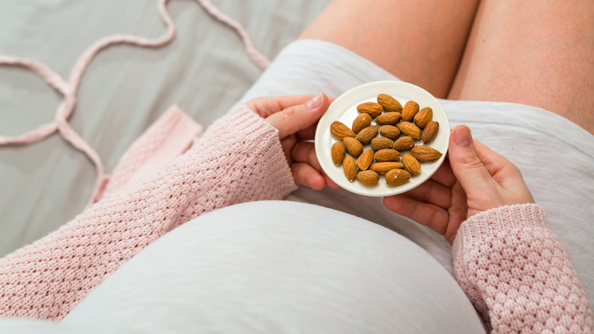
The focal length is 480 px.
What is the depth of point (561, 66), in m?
0.395
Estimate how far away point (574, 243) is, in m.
0.356
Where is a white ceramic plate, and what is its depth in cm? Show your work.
Pixel: (349, 116)
Edges: (315, 149), (446, 117)
Size in the image = √((446 − 315)² + (149 − 117)²) = 135 px
Actual size ≈ 10.9 cm
Depth = focal length × actual size ÷ size in the image = 480 × 10.9 ÷ 135 = 38.8 cm
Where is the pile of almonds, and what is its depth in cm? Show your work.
Pixel: (388, 143)
Edges: (332, 157), (439, 126)
Size in the image = √((439 − 332)² + (157 − 126)²) = 111 px
Actual size ≈ 8.7 cm
Depth = focal length × actual size ÷ size in the image = 480 × 8.7 ÷ 111 = 37.6 cm
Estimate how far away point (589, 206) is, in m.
0.364
